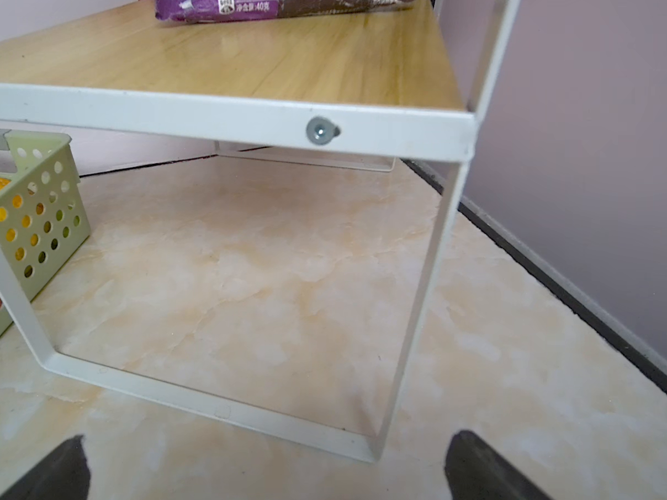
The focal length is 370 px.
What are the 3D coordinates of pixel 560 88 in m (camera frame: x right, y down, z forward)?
(0.177, -0.122, 0.334)

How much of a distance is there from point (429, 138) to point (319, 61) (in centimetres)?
5.3

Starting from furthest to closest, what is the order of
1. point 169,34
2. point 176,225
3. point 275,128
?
point 176,225
point 169,34
point 275,128

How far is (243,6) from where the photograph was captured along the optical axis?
6.88 inches

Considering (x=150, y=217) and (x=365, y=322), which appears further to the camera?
(x=150, y=217)

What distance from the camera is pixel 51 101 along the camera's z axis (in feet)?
0.342

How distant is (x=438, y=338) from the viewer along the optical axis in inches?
9.98

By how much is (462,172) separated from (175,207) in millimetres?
301

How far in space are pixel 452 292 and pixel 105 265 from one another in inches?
10.49

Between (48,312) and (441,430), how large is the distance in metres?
0.261

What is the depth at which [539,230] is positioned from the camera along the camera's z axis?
37.4 cm

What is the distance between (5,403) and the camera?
0.185 meters

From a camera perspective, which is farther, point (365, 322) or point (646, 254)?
point (646, 254)

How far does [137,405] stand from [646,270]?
1.162 feet

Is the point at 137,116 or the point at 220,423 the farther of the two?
the point at 220,423

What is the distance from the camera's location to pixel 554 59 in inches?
13.13

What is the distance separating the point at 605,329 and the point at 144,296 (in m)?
0.351

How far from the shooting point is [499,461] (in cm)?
8.8

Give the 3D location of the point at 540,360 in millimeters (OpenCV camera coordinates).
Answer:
(119, 61, 249)

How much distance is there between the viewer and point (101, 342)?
8.71 inches

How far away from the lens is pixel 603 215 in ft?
1.071

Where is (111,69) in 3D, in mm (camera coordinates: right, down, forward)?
(-77, -58, 116)

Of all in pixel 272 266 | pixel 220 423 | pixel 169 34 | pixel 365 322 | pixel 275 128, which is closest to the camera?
pixel 275 128
